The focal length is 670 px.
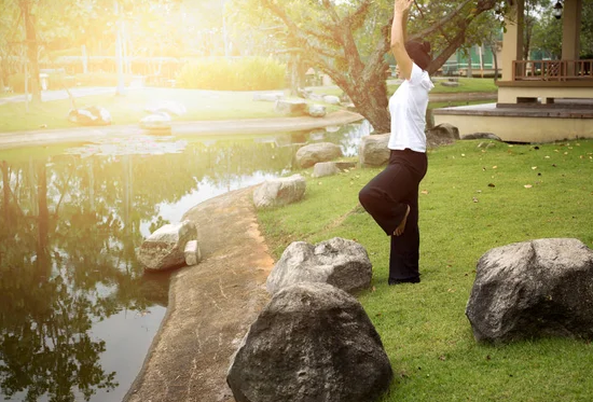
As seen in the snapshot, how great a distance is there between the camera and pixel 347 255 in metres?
7.31

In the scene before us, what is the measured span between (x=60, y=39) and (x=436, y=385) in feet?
120

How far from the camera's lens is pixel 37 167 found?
2067 cm

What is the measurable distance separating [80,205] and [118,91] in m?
23.2

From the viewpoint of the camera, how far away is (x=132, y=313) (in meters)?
8.86

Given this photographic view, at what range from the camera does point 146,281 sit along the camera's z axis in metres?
10.0

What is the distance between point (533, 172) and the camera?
39.9ft

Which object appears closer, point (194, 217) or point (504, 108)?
point (194, 217)

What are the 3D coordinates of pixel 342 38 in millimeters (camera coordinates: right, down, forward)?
(1206, -4283, 17555)

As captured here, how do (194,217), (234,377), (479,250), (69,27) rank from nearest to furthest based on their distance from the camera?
(234,377), (479,250), (194,217), (69,27)

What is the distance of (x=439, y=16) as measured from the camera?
735 inches

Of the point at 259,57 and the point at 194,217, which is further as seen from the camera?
the point at 259,57

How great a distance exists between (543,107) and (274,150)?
9522 millimetres

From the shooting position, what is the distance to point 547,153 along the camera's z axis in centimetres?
1406

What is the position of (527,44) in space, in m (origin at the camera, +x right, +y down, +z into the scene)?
(13.14, -8.88, 37.78)

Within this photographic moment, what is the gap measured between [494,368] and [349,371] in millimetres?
1052

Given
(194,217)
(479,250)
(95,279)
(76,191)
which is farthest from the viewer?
(76,191)

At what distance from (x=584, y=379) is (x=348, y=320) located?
5.24 feet

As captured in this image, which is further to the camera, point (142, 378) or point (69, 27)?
point (69, 27)

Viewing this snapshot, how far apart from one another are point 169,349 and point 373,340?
328 cm

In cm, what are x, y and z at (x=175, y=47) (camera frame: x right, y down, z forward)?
(-1039, -1311, 5735)

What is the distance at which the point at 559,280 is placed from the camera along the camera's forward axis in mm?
4776

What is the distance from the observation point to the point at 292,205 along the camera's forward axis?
12869mm
